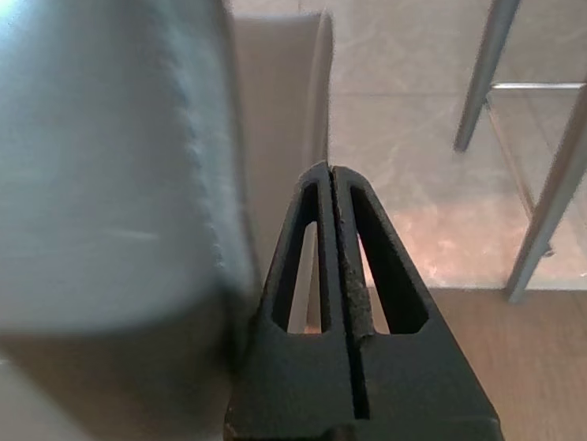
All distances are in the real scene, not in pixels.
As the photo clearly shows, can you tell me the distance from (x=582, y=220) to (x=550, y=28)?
0.831 m

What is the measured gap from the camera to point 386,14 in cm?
167.2

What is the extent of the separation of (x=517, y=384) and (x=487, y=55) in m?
0.631

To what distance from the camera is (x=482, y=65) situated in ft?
3.455

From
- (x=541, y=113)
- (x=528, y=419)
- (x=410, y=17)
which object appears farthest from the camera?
(x=410, y=17)

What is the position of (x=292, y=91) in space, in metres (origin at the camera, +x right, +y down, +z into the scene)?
(-0.001, -0.091, 0.359)

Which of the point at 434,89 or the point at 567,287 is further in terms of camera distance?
the point at 434,89

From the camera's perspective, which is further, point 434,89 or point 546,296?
point 434,89

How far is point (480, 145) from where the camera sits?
1.232 metres

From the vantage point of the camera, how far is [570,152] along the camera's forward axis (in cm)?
70.6

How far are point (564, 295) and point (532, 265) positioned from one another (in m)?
0.135

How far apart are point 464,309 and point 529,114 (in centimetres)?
64.7

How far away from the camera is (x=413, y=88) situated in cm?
139.3

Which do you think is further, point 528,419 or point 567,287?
point 567,287

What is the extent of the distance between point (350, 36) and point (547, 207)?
0.999 m

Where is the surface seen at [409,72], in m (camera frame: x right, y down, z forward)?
(0.331, -0.424, 1.447)

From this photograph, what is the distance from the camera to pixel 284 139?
1.084 feet

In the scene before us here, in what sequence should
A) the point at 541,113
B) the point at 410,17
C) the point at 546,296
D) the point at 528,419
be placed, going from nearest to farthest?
the point at 528,419, the point at 546,296, the point at 541,113, the point at 410,17

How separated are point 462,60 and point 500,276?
768 millimetres

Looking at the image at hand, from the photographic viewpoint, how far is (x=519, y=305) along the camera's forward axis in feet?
3.082

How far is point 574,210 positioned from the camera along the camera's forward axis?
1092 millimetres

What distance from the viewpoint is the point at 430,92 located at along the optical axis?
4.528 ft

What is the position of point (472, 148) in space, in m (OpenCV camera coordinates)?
(0.431, -0.174, 1.224)
